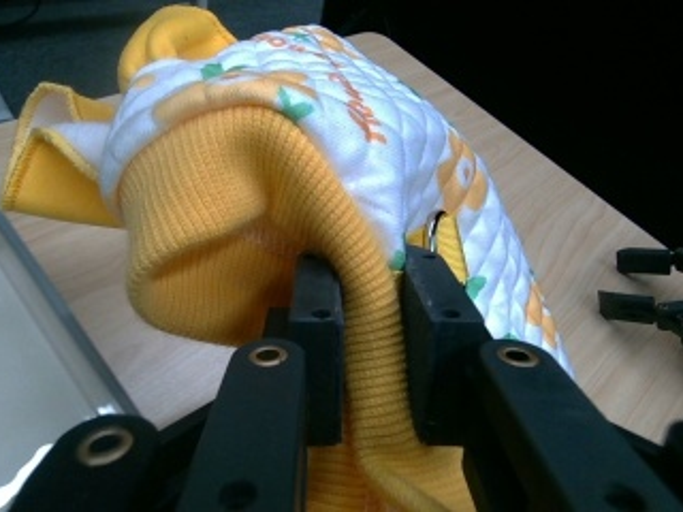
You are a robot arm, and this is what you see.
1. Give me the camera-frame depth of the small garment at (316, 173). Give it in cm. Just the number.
9
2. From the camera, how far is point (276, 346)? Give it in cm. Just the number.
7
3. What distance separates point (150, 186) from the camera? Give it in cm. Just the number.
9
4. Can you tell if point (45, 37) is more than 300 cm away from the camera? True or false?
false
